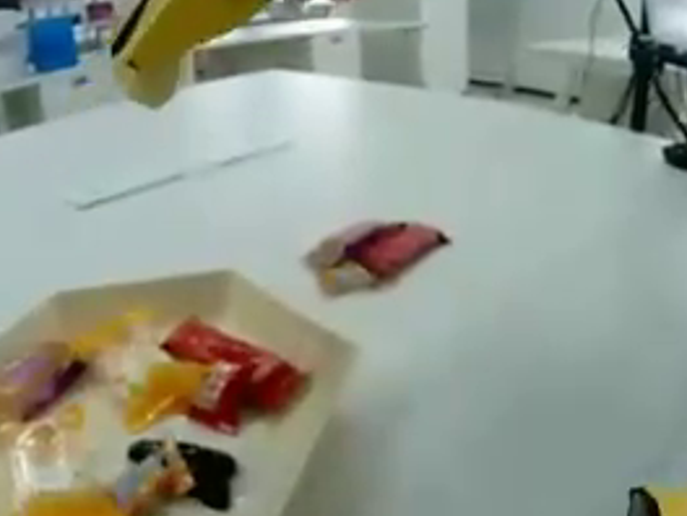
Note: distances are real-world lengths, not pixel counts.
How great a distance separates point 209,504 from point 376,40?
4.16 metres

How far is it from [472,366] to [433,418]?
0.05m

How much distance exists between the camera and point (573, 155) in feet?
2.18

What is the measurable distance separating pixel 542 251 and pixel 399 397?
20.9 cm

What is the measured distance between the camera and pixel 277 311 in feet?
0.98

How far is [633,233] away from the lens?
449 mm

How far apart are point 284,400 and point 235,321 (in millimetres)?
73

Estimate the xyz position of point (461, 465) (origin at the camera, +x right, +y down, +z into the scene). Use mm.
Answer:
(55, 93, 234)

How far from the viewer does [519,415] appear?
261mm

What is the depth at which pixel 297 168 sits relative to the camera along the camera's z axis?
2.059 feet

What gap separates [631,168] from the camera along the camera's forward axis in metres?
0.62

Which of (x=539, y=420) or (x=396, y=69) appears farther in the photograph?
(x=396, y=69)

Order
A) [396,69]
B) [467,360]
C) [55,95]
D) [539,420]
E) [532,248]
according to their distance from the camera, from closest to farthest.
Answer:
[539,420] < [467,360] < [532,248] < [55,95] < [396,69]

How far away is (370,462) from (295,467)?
0.120 ft

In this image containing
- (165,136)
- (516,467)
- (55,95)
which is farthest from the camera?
(55,95)

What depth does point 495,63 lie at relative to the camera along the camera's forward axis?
466.5cm

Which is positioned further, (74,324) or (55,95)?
(55,95)

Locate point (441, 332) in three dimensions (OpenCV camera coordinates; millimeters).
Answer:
(60, 45, 330)

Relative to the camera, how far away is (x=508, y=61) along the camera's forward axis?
4.58 meters

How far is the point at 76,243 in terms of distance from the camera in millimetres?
459

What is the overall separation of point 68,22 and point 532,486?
2661mm

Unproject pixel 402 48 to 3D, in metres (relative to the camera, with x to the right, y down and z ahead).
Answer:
(0.477, -1.640, 4.099)

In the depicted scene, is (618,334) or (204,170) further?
(204,170)
